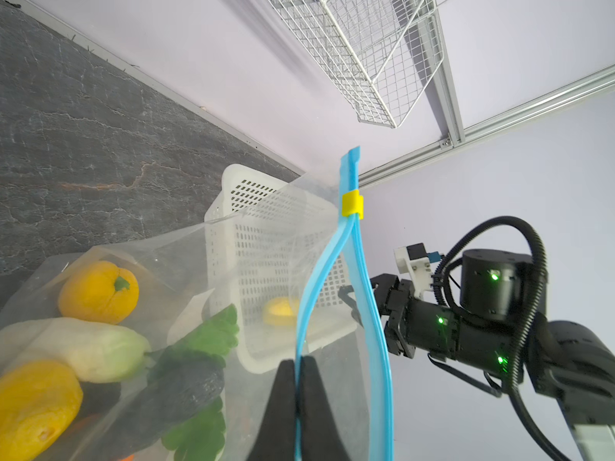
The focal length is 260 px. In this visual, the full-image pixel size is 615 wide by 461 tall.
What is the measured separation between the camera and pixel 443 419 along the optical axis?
703mm

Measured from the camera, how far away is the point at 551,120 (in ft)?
2.194

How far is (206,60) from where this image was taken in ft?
1.384

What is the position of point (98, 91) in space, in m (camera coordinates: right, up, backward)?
(-0.285, 0.177, -0.332)

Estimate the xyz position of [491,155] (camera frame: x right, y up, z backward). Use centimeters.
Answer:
(48.9, 19.0, -72.5)

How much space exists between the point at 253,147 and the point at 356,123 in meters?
0.258

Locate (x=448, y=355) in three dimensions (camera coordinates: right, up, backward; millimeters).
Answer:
(162, -135, -313)

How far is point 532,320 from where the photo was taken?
0.273m

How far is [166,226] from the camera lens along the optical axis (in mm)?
367

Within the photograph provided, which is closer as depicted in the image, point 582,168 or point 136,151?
point 136,151

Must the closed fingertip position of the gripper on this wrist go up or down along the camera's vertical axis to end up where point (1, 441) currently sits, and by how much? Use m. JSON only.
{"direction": "down", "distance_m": 0.064}

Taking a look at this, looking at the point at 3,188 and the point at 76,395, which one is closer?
the point at 76,395

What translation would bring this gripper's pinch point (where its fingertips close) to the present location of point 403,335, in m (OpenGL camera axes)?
(0.125, -0.073, -0.240)

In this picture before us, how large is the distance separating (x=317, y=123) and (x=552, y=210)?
0.586 metres

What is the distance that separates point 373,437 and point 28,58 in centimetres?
46.4

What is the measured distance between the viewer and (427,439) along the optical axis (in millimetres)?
717

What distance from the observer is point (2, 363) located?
0.599 feet

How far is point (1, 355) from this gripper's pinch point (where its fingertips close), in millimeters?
248

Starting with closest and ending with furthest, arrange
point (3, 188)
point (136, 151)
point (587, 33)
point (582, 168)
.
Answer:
point (3, 188), point (136, 151), point (587, 33), point (582, 168)

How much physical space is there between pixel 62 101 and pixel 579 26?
83.0 cm

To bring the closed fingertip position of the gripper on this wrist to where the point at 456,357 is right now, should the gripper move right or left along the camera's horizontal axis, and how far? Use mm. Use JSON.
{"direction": "right", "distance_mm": 177}

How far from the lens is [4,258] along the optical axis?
226 mm

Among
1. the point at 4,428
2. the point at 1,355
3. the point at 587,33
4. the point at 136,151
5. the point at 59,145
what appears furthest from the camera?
the point at 587,33

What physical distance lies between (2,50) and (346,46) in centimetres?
37.1

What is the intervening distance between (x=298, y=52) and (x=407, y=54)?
194mm

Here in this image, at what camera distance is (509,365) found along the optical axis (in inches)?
10.87

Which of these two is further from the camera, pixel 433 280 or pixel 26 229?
pixel 433 280
